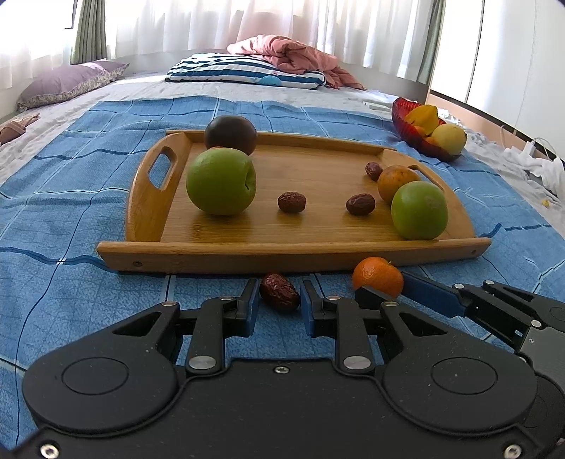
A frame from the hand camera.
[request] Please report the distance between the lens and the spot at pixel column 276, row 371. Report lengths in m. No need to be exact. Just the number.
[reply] 0.06
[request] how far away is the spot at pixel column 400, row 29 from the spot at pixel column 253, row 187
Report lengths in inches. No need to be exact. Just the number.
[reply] 76
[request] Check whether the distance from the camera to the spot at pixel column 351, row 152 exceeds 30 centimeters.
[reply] yes
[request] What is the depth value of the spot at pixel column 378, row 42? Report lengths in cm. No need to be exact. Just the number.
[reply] 139
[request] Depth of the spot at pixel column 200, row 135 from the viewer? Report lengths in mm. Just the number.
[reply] 353
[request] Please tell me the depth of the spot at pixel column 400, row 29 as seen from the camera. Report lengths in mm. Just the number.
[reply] 1324
